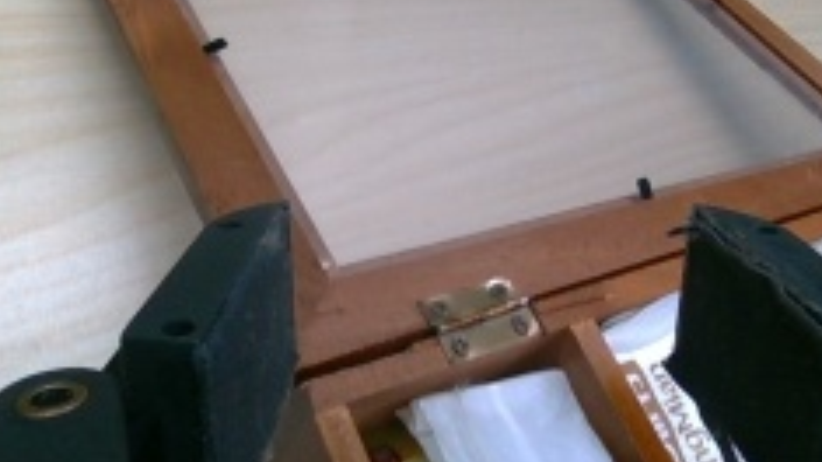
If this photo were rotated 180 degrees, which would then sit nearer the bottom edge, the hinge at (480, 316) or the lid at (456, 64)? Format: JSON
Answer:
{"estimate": "the lid"}
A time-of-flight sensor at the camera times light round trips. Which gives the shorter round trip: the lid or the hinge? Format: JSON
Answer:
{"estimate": "the hinge"}
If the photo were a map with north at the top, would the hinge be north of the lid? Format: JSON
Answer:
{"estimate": "no"}
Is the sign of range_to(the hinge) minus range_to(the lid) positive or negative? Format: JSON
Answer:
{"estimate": "negative"}
